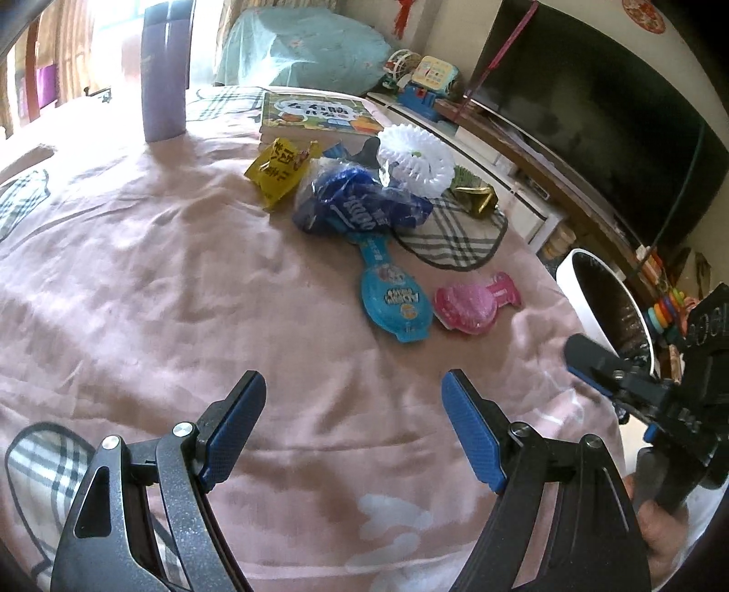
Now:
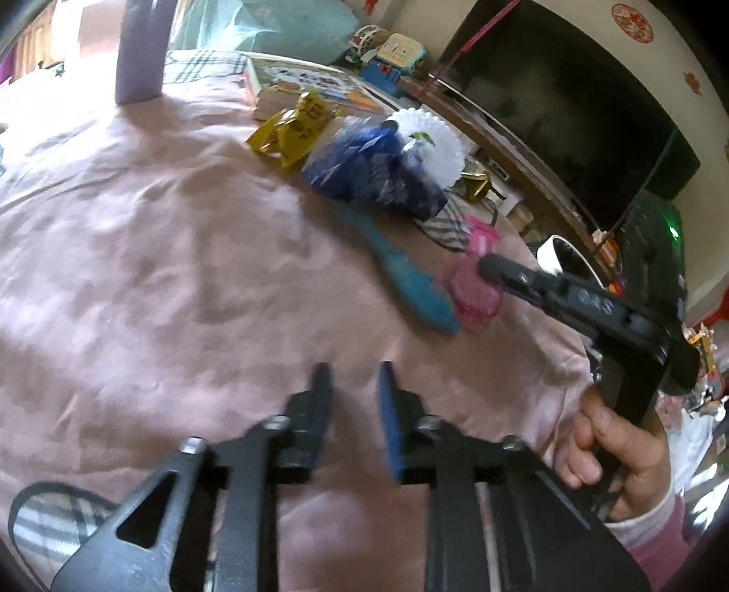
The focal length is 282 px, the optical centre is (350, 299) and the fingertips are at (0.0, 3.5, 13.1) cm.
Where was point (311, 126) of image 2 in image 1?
[285, 169]
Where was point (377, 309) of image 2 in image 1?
[333, 320]
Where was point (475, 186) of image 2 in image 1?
[479, 200]
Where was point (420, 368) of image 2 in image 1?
[374, 374]
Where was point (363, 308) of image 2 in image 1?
[320, 318]
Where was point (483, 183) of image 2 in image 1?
[487, 197]
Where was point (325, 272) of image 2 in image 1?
[291, 285]
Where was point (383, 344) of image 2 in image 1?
[335, 350]
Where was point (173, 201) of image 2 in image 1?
[176, 226]
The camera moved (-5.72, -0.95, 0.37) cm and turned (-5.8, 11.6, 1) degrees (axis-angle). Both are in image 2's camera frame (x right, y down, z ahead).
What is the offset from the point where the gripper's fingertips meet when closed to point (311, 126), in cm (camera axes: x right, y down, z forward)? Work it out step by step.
In image 1: (285, 169)
Lens distortion: noticeable, but triangulation still works here
With the camera's turn undone = (285, 169) rotated by (5.8, -11.6, -1) degrees = (212, 123)
Parallax in x = 212 − 311 = -99 px
Pixels from centre = 212 − 350 = -138 px
Depth = (focal length × move right − pixels from centre × move ahead) ÷ parallax = (282 × (-5.72) − (-138) × 0.37) ÷ (-99) = (-1613.04 − (-51.06)) ÷ (-99) = -1561.98 ÷ (-99) = 15.8 cm
Right of the camera ≈ -2.6 cm
Down from the camera ≈ -11.3 cm
Offset = (right, down, depth) − fingertips = (-2.6, -11.3, 15.8) − (0.0, 3.5, 13.1) = (-2.6, -14.8, 2.7) cm
Between the fingers? no
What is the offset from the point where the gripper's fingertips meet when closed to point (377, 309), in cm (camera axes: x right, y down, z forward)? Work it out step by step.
In image 1: (333, 320)
Lens distortion: small
With the camera's turn undone = (333, 320) rotated by (5.8, -11.6, -1) degrees = (274, 292)
Parallax in x = 274 − 377 = -103 px
Pixels from centre = 274 − 350 = -76 px
Depth = (focal length × move right − pixels from centre × move ahead) ÷ parallax = (282 × (-5.72) − (-76) × 0.37) ÷ (-103) = (-1613.04 − (-28.12)) ÷ (-103) = -1584.92 ÷ (-103) = 15.4 cm
Right of the camera = (x − centre x) × depth ÷ focal length = (377 − 350) × 15.4 ÷ 282 = 1.5 cm
Down from the camera = (y − centre y) × depth ÷ focal length = (309 − 299) × 15.4 ÷ 282 = 0.5 cm
Offset = (right, down, depth) − fingertips = (1.5, 0.5, 15.4) − (0.0, 3.5, 13.1) = (1.5, -3.0, 2.3) cm
Between the fingers? no
